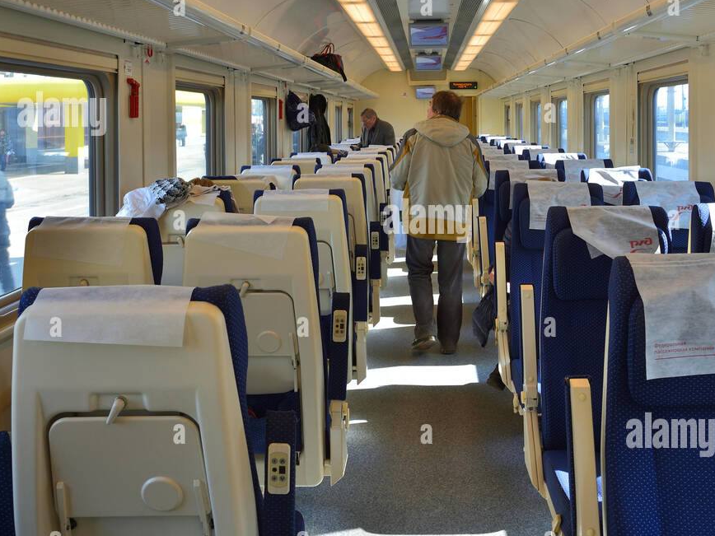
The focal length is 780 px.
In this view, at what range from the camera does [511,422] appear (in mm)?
4792

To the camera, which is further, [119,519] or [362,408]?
[362,408]

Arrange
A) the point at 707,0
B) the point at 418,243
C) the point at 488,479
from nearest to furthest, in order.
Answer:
the point at 488,479
the point at 707,0
the point at 418,243

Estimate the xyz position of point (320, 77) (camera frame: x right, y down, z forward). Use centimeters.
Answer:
(-59, -314, 1288)

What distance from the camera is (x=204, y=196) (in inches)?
199

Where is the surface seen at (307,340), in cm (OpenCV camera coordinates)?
(-19, 28, 307)

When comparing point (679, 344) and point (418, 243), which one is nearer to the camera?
point (679, 344)

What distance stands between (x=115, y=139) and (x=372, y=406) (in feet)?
10.4

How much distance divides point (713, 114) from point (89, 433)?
7.08m

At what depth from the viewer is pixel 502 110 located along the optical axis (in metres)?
27.8

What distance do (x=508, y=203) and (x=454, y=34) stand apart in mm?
11254

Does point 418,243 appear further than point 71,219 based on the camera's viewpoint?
Yes

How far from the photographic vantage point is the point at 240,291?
3041mm

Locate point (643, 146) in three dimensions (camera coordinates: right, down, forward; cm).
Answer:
(394, -167, 1039)

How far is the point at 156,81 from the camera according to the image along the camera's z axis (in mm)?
7250

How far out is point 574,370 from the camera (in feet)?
10.5

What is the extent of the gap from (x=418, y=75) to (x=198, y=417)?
27.1m

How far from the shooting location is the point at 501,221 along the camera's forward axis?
224 inches

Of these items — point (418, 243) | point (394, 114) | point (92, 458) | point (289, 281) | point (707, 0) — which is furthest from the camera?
point (394, 114)

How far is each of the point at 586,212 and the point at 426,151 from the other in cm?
307

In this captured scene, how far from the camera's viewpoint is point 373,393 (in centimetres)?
548

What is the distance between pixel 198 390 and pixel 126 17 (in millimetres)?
4339

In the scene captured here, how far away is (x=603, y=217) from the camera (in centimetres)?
320
